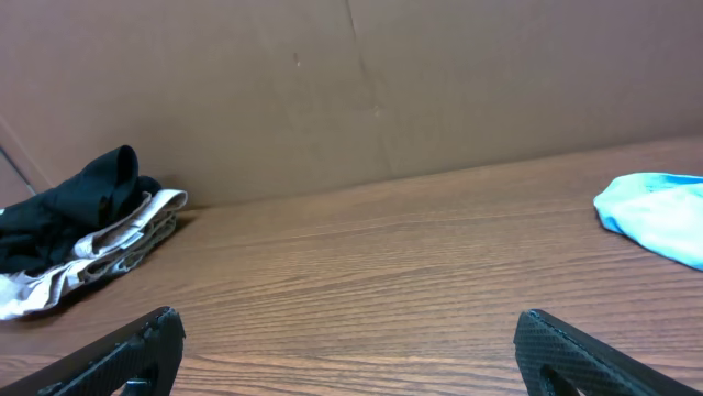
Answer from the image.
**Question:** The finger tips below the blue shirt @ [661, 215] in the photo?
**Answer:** Yes.

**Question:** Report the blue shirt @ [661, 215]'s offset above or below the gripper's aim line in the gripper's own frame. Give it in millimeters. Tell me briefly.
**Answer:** You'd move 92 millimeters down.

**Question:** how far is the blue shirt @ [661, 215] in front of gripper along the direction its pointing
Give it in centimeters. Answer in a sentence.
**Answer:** In the pointing direction, the distance still to close between the jaws and the blue shirt @ [661, 215] is 24.3 centimeters.

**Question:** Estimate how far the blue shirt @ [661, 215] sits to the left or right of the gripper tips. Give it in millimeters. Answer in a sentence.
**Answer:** Measured left/right from the fingertips, the blue shirt @ [661, 215] sits 311 millimeters right.

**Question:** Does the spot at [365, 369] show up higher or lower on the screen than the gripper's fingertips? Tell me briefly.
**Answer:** The spot at [365, 369] is lower in the photo.

